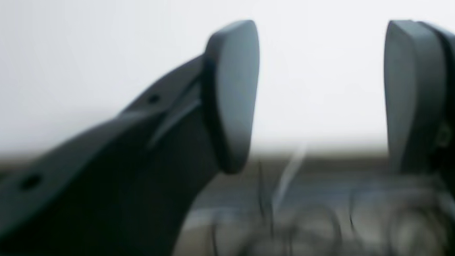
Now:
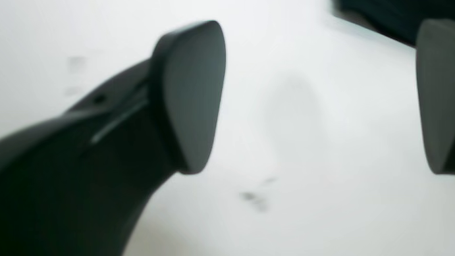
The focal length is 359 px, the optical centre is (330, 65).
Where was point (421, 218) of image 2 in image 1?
out of view
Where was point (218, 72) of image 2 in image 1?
on the gripper
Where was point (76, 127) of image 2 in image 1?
on the gripper
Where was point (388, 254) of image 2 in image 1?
out of view
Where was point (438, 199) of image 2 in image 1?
out of view
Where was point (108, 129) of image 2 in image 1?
on the gripper
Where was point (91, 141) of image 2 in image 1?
on the gripper
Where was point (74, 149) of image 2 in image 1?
on the gripper
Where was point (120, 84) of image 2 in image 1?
on the gripper
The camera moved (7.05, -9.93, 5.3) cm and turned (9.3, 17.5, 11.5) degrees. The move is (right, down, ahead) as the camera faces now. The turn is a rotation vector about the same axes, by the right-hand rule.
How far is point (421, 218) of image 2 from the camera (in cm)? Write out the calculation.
In image 1: out of view, so can't triangulate
Depth ≈ 18.6 cm
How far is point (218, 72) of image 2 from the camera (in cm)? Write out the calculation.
In image 1: it moves with the camera, so can't triangulate
Depth ≈ 10.7 cm
